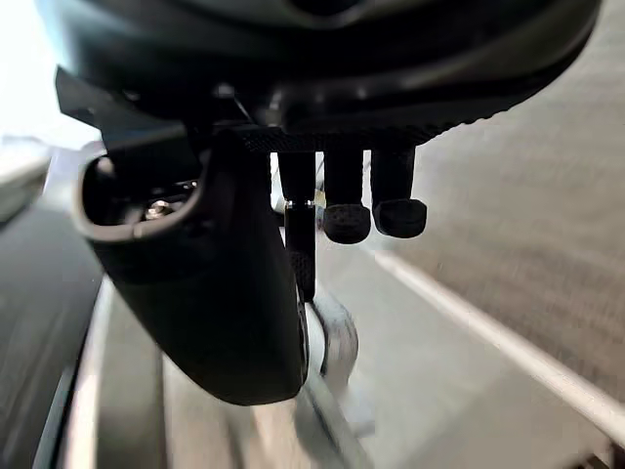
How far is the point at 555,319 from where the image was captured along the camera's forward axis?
516mm

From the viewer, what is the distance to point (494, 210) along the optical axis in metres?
0.643

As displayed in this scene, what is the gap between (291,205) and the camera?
0.457 ft

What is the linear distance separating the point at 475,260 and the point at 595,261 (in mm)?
204

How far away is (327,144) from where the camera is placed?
0.246ft

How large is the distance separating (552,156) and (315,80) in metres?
0.709

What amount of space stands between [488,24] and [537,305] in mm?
648

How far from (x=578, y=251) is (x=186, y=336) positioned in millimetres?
656

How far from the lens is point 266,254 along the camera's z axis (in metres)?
0.063

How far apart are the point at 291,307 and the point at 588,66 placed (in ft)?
2.570

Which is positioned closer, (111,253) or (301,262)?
(111,253)

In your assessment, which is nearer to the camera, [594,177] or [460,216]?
[594,177]

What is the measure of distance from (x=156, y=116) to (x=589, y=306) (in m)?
0.654

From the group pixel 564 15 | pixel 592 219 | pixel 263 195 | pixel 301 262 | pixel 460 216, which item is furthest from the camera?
pixel 460 216

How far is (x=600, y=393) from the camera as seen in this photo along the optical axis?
0.444 meters

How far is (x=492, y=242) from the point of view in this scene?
0.634 metres

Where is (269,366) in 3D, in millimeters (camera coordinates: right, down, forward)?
(-12, 31, 72)

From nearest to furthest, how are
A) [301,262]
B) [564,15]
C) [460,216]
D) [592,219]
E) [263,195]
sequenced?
[564,15]
[263,195]
[301,262]
[592,219]
[460,216]

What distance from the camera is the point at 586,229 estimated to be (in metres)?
0.506

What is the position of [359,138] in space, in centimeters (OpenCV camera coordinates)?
(1.0, -2.4, 7.1)

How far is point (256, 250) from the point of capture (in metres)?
0.060

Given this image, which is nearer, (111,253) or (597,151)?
(111,253)

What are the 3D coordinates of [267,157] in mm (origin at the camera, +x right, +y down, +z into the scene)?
(-14, -22, 78)
